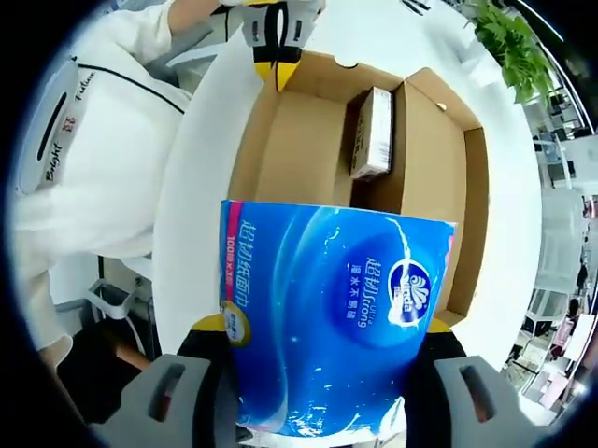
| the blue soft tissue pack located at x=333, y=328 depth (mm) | 59 |
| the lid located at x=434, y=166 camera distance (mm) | 196 |
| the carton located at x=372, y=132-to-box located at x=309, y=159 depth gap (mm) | 54 |
